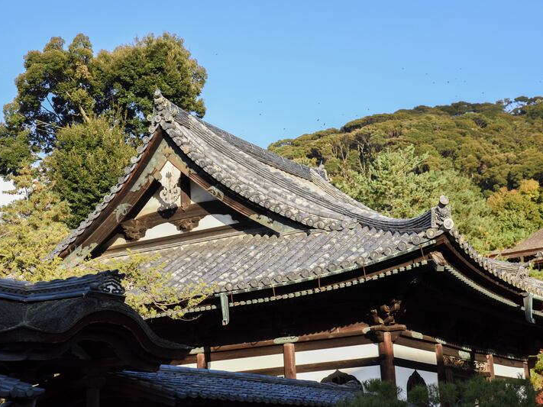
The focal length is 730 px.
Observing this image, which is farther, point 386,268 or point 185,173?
point 185,173

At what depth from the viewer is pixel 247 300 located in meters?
11.7

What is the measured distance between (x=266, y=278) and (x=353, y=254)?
1.49 m

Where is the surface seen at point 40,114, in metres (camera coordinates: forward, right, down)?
(43.69, -13.84, -5.30)

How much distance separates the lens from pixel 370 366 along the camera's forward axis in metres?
11.6

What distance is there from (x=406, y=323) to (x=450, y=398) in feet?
13.5

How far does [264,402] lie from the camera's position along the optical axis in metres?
8.26

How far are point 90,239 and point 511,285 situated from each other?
8.34 meters

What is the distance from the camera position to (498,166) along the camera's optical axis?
6156 cm

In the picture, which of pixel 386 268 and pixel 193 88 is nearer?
pixel 386 268

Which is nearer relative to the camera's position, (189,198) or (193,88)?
(189,198)

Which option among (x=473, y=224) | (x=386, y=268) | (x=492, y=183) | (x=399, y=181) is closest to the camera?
(x=386, y=268)

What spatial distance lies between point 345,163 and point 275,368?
46455 mm

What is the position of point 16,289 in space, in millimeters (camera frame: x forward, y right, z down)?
(6422, -2243, 752)

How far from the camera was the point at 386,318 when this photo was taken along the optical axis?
1159 centimetres

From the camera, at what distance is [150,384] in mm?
7158

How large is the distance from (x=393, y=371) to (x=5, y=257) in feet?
21.2

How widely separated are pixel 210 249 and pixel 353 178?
29880 mm

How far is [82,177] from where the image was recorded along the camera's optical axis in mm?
31902

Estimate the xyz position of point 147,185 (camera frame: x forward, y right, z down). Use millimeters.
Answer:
(14766, -2495, -354)

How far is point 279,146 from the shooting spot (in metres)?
67.2

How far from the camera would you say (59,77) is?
4256 cm

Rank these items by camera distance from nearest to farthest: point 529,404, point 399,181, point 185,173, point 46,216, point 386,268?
point 529,404, point 386,268, point 185,173, point 46,216, point 399,181
